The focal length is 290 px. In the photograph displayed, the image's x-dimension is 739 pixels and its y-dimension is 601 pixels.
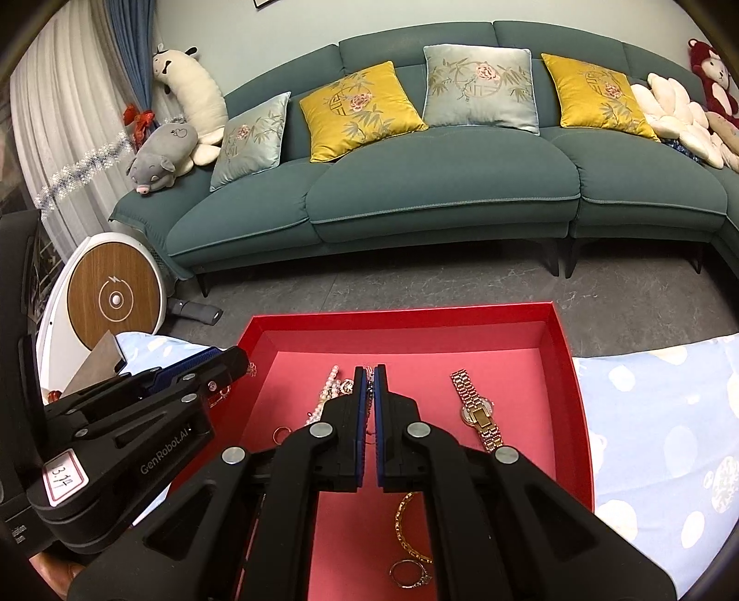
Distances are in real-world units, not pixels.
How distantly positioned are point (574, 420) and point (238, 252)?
36.53 inches

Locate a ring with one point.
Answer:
(409,573)

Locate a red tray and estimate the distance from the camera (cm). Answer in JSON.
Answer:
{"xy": [561, 352], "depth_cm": 14.3}

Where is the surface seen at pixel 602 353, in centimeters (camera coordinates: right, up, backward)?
(57.0, -13.2, -51.6)

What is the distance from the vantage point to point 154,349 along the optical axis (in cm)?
32.5

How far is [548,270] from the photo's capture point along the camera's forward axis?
76.3 cm

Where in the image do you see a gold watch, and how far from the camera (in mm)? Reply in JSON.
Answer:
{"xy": [478, 412], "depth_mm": 166}

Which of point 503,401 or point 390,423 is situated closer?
point 390,423

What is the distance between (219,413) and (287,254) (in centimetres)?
72.6

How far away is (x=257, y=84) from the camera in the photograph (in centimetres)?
107.1

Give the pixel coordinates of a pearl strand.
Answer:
(326, 393)

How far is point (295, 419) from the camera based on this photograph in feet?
0.667

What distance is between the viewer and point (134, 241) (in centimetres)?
83.7

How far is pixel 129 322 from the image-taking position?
809 millimetres

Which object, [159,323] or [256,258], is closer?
[256,258]

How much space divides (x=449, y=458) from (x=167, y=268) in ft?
4.383

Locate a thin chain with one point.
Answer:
[370,393]

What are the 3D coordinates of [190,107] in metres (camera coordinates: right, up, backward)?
(-1.039, 1.115, -1.121)

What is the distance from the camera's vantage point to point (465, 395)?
17.9 cm

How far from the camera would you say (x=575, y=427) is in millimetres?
109

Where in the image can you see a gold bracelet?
[404, 527]

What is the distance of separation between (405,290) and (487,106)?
687 millimetres

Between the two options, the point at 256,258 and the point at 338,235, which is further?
the point at 256,258
